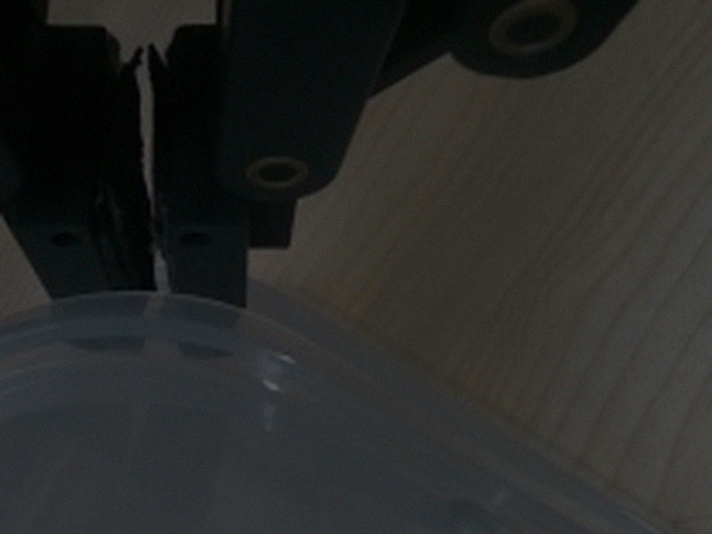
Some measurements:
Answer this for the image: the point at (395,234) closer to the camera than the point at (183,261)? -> No.
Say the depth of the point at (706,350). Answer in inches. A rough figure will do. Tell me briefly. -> From the lens, the point at (706,350) is about 9 inches away.
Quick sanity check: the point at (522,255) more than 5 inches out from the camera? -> Yes.
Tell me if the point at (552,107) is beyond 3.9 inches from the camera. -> Yes.
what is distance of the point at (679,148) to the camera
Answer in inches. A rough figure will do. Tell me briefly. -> From the viewpoint of this photo, the point at (679,148) is 9 inches away.
